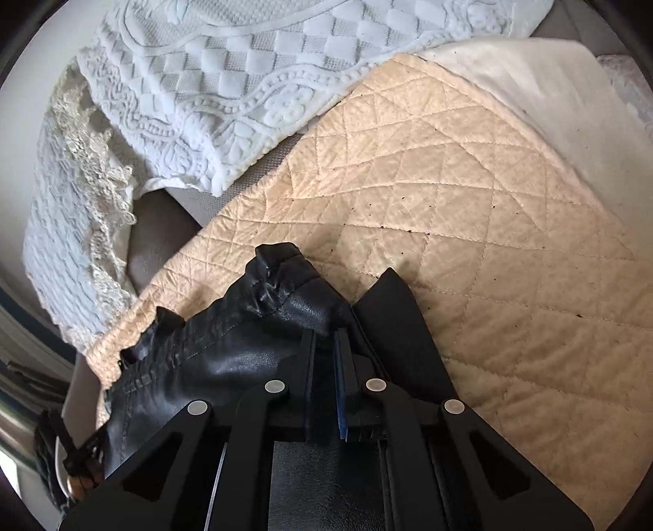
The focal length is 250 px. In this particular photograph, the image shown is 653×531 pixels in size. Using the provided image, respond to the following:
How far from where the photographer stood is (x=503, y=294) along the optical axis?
78 mm

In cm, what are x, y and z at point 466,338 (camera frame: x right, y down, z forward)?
(5.5, 2.5, 8.4)

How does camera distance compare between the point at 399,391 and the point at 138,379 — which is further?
the point at 138,379

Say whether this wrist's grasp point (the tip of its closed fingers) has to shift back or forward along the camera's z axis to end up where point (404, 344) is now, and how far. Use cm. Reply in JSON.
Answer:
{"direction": "back", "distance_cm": 3.4}

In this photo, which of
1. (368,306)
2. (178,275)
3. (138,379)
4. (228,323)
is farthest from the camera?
(178,275)

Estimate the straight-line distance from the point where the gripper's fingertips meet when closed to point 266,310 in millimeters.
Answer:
38

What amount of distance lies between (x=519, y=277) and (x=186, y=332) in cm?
23.7

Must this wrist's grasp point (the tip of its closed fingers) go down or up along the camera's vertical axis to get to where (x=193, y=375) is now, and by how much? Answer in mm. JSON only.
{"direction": "down", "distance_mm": 43}

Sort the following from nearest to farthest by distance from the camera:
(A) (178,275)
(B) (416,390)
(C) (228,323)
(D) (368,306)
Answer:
(B) (416,390), (D) (368,306), (C) (228,323), (A) (178,275)

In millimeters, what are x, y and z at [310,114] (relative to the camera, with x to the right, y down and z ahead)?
(-12, -137, 188)

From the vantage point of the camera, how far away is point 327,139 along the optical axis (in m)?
0.19

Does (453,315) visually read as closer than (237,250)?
Yes

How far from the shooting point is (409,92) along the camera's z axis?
0.13 m

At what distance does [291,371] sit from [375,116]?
17.4 centimetres

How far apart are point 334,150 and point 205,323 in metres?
0.17

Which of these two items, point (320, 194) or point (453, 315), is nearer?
point (453, 315)

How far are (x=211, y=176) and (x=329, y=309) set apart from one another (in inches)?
8.10

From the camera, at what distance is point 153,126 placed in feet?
0.67

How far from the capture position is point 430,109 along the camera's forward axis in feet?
0.41

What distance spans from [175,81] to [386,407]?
318 mm

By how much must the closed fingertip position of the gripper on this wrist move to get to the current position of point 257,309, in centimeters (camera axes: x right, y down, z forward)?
(-4.0, -1.5, 1.2)

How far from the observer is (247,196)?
9.46 inches

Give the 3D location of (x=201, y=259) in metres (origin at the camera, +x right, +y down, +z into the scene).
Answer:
(-0.147, -0.016, 0.271)

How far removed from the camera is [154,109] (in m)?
0.19

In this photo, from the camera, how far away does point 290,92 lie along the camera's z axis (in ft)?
0.59

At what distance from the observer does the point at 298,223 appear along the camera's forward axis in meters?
0.20

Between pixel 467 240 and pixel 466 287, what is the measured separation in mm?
23
